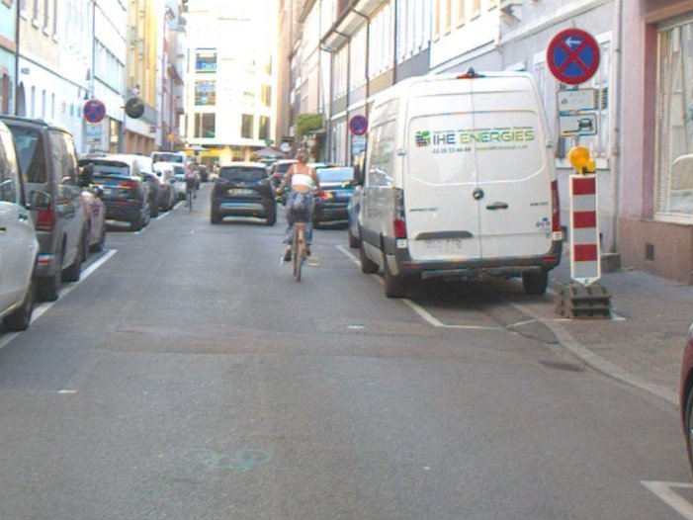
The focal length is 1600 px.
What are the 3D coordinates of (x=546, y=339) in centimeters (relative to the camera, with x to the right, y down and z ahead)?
(194, 73, 1607)

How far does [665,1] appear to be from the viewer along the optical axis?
74.3ft

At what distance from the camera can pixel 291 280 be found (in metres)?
22.3

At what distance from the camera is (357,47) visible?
246 feet

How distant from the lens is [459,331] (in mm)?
16872

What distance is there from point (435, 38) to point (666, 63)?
77.6 feet

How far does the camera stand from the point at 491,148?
1870 centimetres

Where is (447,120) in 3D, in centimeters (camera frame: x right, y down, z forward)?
(116, -155, 1868)

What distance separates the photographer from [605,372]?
14.2m

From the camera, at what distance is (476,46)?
3971 centimetres

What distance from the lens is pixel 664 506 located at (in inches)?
318

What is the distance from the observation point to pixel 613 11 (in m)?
25.8

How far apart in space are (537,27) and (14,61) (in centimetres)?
1454

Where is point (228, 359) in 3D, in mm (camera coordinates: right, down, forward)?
(-988, 785, 13366)
